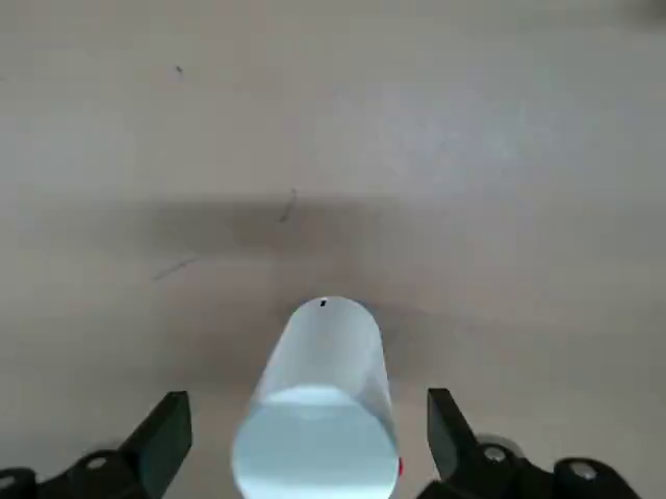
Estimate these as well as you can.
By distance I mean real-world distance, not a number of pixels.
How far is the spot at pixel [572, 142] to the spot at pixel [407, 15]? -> About 11.4 cm, straight-line.
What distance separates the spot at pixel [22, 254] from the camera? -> 25.1 cm from the camera.
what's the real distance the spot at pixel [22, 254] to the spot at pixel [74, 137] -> Roughly 8.2 cm in a straight line.
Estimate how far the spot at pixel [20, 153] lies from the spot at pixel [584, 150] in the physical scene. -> approx 32.6 cm
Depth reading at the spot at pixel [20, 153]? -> The camera is 24.0 cm from the spot at pixel [20, 153].
